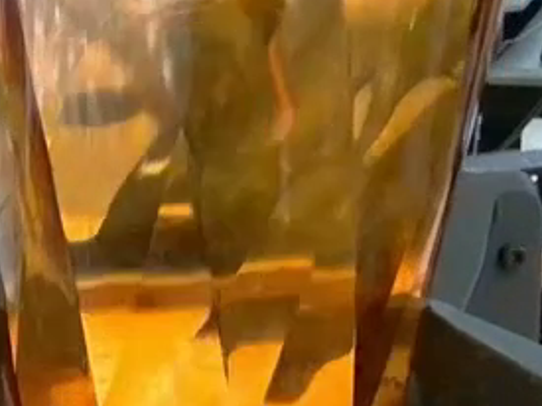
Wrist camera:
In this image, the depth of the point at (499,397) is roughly 89 millimeters.
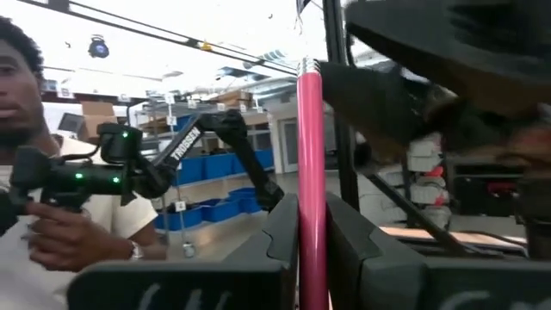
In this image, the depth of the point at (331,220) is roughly 80 millimeters.
